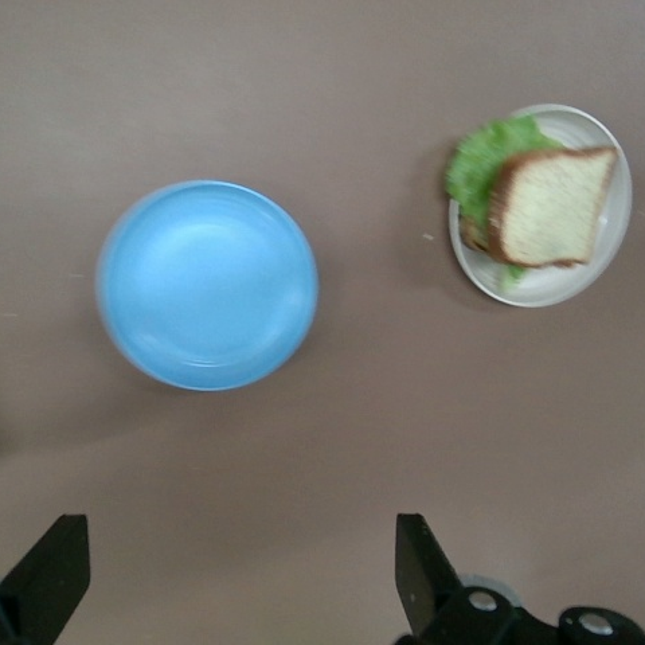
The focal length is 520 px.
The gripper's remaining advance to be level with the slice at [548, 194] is 0.327 m.
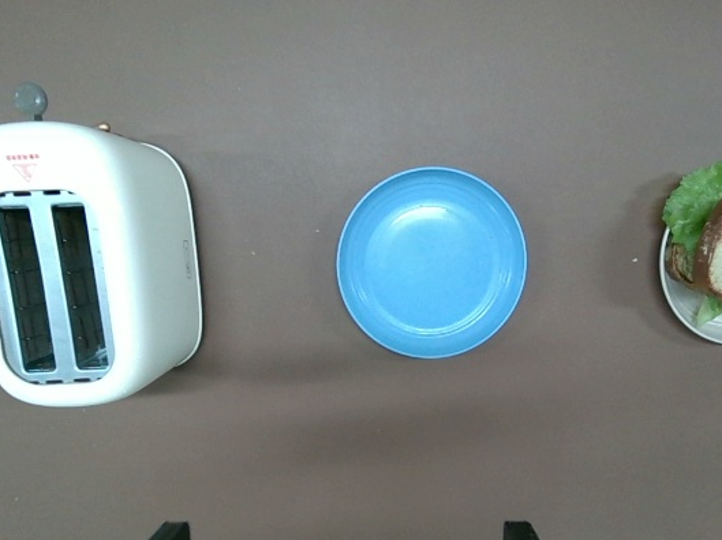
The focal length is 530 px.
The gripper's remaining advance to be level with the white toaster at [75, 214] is 0.261 m.
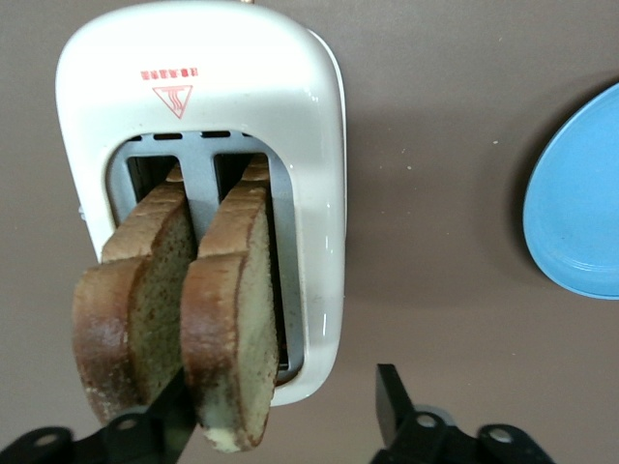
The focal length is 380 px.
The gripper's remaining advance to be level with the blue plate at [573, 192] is 0.163 m.
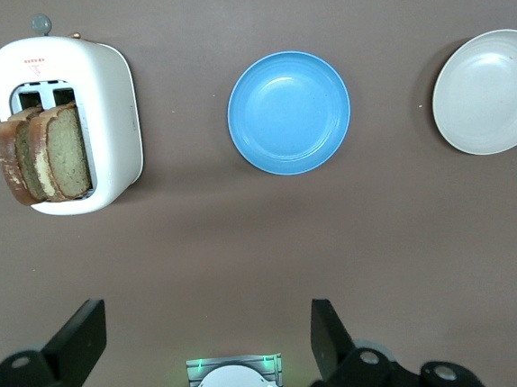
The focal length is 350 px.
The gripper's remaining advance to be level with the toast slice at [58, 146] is 0.234 m.
